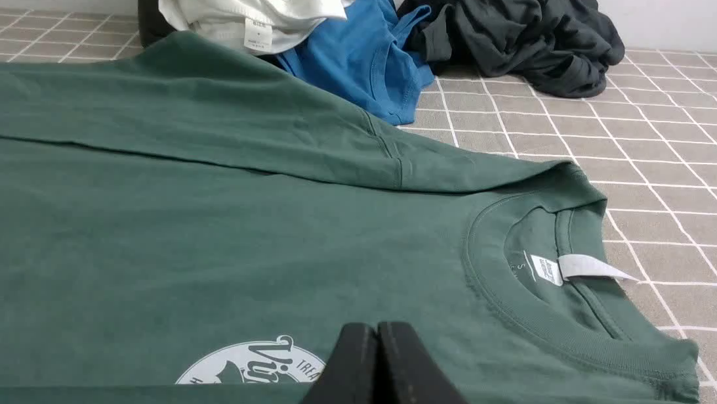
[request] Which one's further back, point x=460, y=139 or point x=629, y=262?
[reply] Point x=460, y=139
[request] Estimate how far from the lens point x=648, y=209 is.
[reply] 45.0 cm
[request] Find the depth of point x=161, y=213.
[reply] 41.0 cm
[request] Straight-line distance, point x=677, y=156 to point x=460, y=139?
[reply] 18.8 cm
